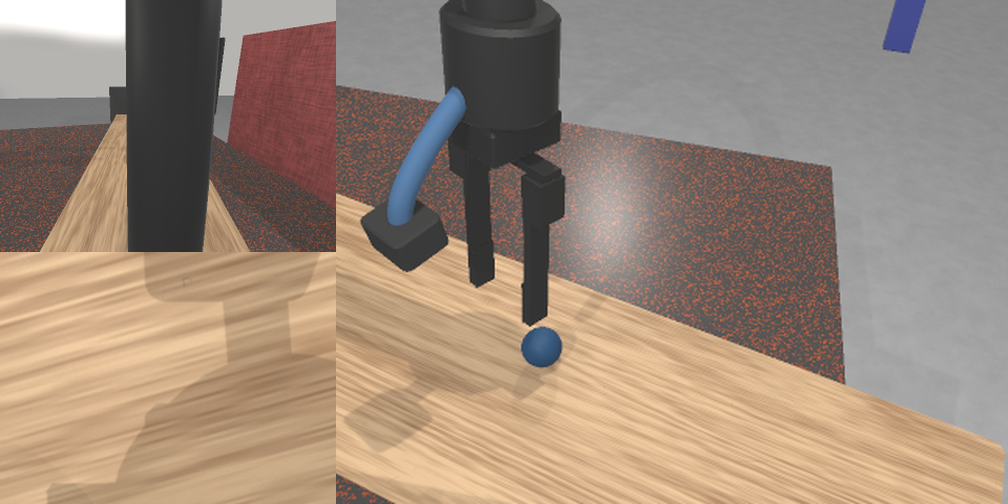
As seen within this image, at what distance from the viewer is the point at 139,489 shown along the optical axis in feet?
0.51

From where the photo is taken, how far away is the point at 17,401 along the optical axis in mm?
151

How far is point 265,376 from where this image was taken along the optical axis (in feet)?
0.50

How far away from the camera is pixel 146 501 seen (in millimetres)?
156

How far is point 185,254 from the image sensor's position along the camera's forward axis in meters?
0.15

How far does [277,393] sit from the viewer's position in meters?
0.15
